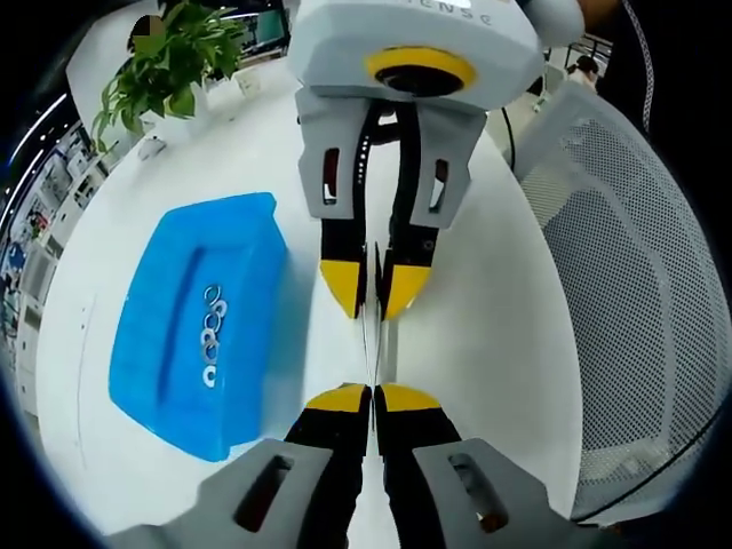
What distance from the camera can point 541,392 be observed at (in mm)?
125

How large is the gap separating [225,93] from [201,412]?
96.3 centimetres

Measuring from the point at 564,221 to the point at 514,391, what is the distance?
0.23 metres

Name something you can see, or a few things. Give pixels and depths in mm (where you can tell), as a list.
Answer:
- container [195, 320]: 157 mm
- mesh chair [641, 296]
- thin metal tweezers [373, 342]: 152 mm

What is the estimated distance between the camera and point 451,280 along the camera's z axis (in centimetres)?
17.3

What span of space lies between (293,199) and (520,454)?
11.42 inches

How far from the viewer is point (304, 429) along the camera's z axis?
6.5 cm

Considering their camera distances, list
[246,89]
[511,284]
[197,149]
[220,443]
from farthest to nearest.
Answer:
1. [246,89]
2. [197,149]
3. [511,284]
4. [220,443]

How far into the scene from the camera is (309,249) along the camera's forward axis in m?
0.19

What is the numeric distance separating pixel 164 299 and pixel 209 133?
41.0cm

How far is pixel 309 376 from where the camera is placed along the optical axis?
0.14 meters

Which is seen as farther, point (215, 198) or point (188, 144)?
point (188, 144)

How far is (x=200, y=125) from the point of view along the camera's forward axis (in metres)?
0.40

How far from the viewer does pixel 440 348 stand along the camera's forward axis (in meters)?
0.15

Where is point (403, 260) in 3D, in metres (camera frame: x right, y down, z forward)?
(0.017, -0.008, 0.126)

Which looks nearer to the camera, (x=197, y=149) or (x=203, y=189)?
(x=203, y=189)

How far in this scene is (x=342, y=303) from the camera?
141 millimetres

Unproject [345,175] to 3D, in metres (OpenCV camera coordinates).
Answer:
(-0.011, -0.045, 0.104)
